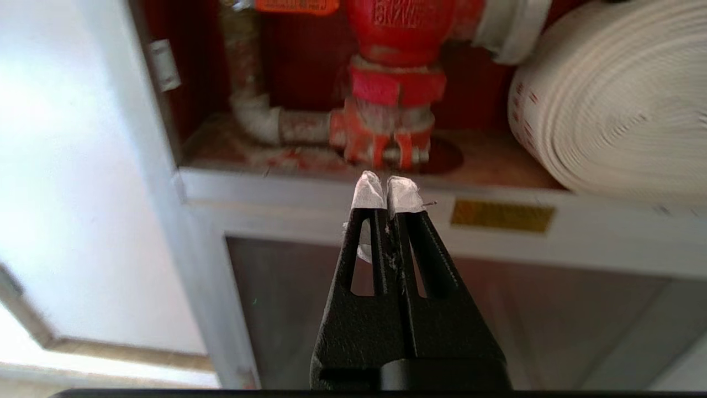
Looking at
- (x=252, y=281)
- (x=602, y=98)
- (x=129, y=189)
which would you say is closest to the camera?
(x=602, y=98)

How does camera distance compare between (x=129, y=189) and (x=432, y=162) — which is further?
(x=129, y=189)

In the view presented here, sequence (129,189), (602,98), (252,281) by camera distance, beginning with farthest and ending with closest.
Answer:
(129,189) > (252,281) > (602,98)

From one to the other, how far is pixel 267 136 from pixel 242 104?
1.58 inches

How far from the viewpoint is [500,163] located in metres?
0.378

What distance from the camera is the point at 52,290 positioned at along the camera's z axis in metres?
0.875

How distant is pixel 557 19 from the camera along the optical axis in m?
0.342

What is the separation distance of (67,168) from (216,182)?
48.0 cm

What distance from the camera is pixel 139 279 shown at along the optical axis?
2.651 ft

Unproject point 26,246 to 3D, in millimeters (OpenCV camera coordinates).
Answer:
(-722, 95, 775)

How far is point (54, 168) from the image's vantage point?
634 mm

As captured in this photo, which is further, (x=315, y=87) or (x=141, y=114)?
(x=315, y=87)

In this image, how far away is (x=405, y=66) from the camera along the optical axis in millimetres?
307

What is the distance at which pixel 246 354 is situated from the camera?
0.529 metres

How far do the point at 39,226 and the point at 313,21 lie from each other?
0.742 metres

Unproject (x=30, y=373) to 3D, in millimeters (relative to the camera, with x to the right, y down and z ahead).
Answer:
(-1011, 531, 1103)

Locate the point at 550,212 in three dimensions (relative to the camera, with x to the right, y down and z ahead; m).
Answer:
(0.175, 0.009, 0.321)

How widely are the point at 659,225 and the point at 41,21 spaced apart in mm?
763

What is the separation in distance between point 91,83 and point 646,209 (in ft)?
2.322

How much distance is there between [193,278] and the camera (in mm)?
429

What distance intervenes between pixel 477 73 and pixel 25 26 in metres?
0.604

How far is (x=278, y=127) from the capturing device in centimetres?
37.6

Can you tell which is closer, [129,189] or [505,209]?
[505,209]
